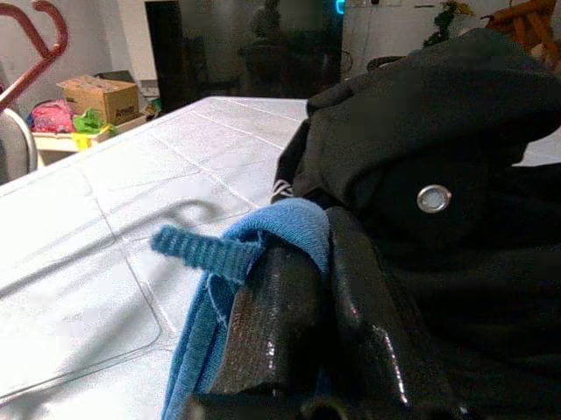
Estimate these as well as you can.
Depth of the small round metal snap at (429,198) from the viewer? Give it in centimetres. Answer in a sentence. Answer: The distance from the camera to the small round metal snap at (429,198) comes out to 15.2 cm.
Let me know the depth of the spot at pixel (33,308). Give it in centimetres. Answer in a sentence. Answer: In this image, the depth of the spot at pixel (33,308) is roughly 20.6 cm.
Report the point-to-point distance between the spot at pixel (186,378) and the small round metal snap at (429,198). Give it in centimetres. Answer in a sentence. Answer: The estimated distance from the small round metal snap at (429,198) to the spot at pixel (186,378) is 11.8 cm.
